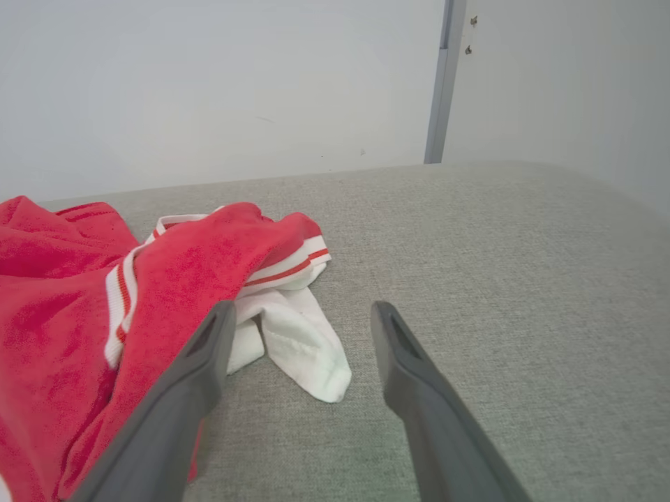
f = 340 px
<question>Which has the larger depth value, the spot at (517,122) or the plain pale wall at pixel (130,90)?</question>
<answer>It's the spot at (517,122).</answer>
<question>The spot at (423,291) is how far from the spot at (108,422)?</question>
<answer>About 16.7 cm.</answer>
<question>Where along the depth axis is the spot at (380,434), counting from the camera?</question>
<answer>It's roughly 14.5 cm from the lens.</answer>
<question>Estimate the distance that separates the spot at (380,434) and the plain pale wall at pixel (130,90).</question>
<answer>My estimate is 52.0 cm.</answer>
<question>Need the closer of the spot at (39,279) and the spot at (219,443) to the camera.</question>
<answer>The spot at (219,443) is the nearer one.</answer>
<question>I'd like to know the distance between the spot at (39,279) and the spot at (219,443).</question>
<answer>Around 12.7 cm.</answer>
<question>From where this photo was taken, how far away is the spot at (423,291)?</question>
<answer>Approximately 21.0 cm.</answer>
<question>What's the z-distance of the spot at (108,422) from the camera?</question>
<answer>Its depth is about 10.5 cm.</answer>
